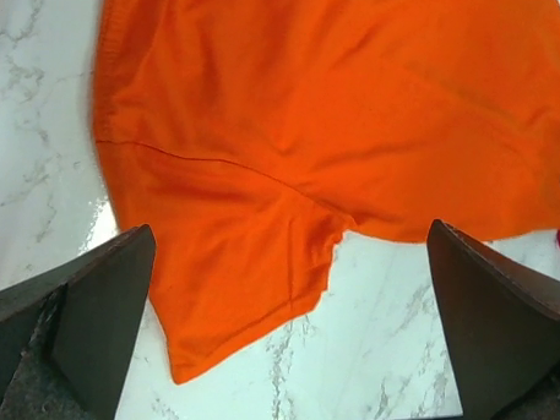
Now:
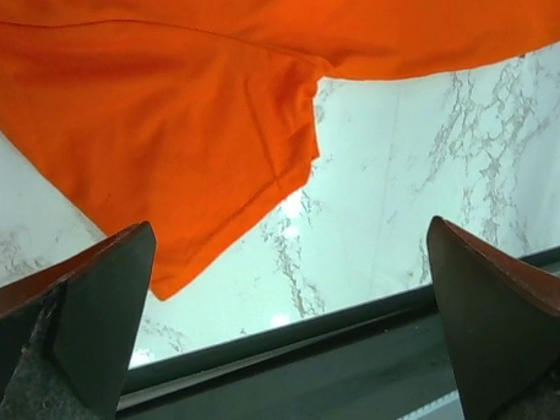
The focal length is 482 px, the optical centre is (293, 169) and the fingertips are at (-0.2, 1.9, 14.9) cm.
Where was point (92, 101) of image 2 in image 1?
[186, 214]
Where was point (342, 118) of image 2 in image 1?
[350, 263]
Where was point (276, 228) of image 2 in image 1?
[278, 341]
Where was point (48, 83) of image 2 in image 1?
[164, 196]
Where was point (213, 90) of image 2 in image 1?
[268, 223]
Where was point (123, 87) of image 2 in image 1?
[209, 208]
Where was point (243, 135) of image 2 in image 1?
[277, 261]
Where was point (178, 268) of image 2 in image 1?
[199, 359]
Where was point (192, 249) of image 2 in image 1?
[214, 345]
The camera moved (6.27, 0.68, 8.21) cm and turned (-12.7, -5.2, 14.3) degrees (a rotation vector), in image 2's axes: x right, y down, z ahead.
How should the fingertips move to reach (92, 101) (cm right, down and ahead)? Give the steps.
Same point in image 1: (186, 214)
Lens distortion: small
Corrected for the turn = (186, 214) rotated by (12.7, 5.2, -14.3) degrees = (232, 127)
Parallax in x = 232 - 92 = 140 px
Pixels from centre = 232 - 293 = -61 px
Depth = (focal length · move right - pixels from centre · move ahead) / parallax = (482 · 6.27 - (-61) · 8.21) / 140 = (3022.14 - (-500.81)) / 140 = 3522.95 / 140 = 25.2 cm
Right of the camera = (x - centre x) · depth / focal length = (92 - 293) · 25.2 / 482 = -10.5 cm
Down from the camera = (y - centre y) · depth / focal length = (101 - 169) · 25.2 / 482 = -3.6 cm
Offset = (right, down, depth) - fingertips = (-10.5, -3.6, 25.2) - (-0.2, 1.9, 14.9) = (-10.3, -5.5, 10.3) cm
Would closing now pinch that exact spot? no
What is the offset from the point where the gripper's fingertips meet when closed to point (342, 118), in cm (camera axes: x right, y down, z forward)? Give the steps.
Same point in image 1: (350, 263)
Lens distortion: small
Corrected for the turn = (350, 263) rotated by (12.7, 5.2, -14.3) degrees = (402, 134)
Parallax in x = 402 - 342 = 60 px
Pixels from centre = 402 - 293 = 109 px
Depth = (focal length · move right - pixels from centre · move ahead) / parallax = (482 · 6.27 - 109 · 8.21) / 60 = (3022.14 - 894.89) / 60 = 2127.25 / 60 = 35.5 cm
Right of the camera = (x - centre x) · depth / focal length = (342 - 293) · 35.5 / 482 = 3.6 cm
Down from the camera = (y - centre y) · depth / focal length = (118 - 169) · 35.5 / 482 = -3.8 cm
Offset = (right, down, depth) - fingertips = (3.6, -3.8, 35.5) - (-0.2, 1.9, 14.9) = (3.8, -5.7, 20.6) cm
Would closing now pinch that exact spot? no
